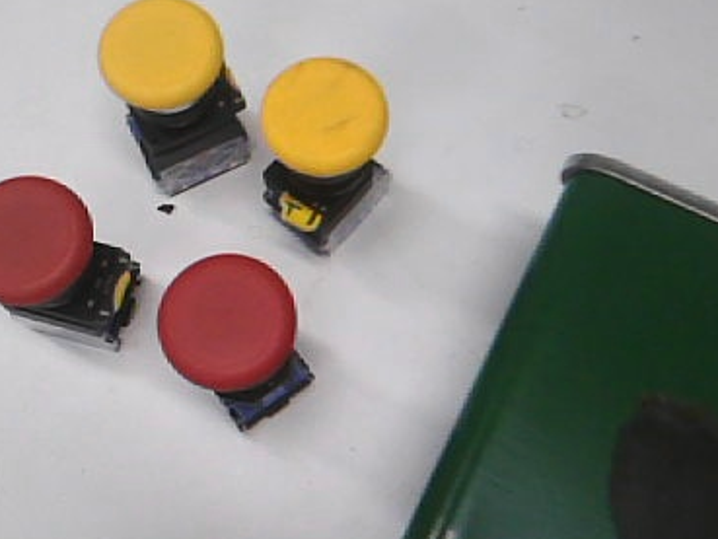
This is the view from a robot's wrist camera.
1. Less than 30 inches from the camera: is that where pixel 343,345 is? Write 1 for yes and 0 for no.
1
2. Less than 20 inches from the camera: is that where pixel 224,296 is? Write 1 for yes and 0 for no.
1
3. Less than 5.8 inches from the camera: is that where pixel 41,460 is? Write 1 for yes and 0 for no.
0
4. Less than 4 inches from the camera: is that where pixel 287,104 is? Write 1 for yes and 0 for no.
0
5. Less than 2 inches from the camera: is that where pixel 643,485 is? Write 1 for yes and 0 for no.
0
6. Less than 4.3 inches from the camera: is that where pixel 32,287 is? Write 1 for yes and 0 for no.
0
